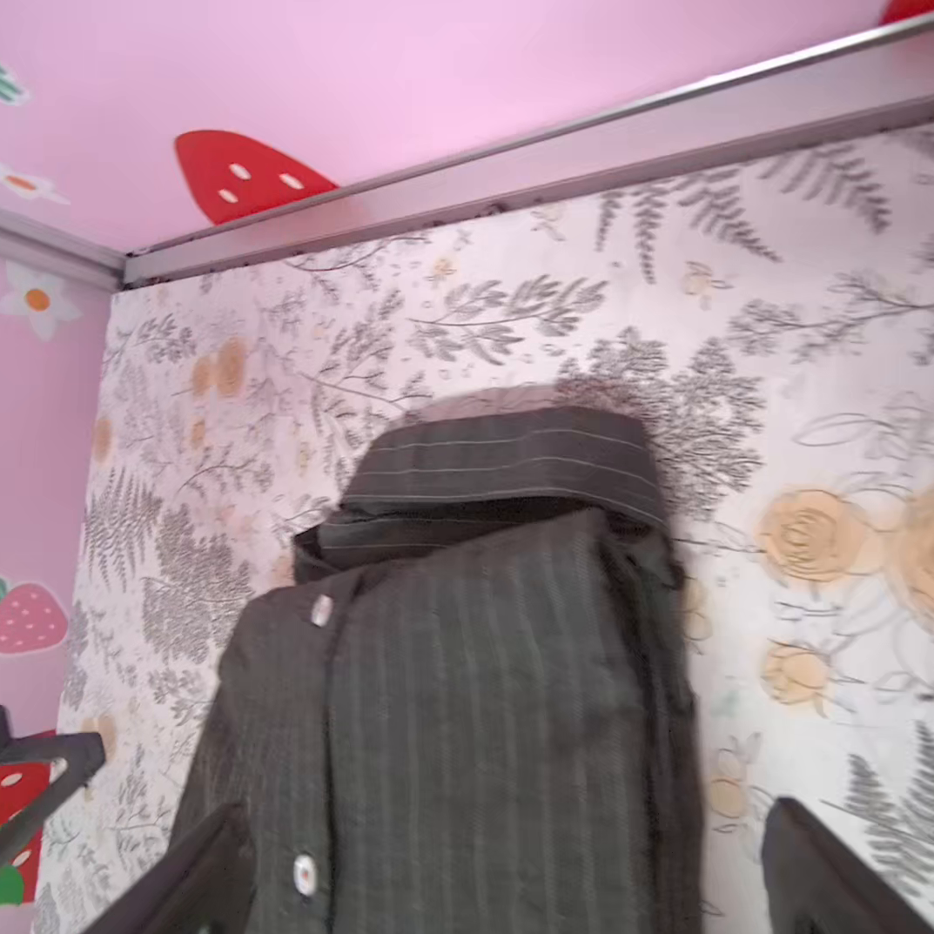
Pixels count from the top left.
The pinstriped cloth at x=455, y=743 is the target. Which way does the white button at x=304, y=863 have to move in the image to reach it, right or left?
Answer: Right.
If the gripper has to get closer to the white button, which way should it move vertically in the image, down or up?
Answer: Down.
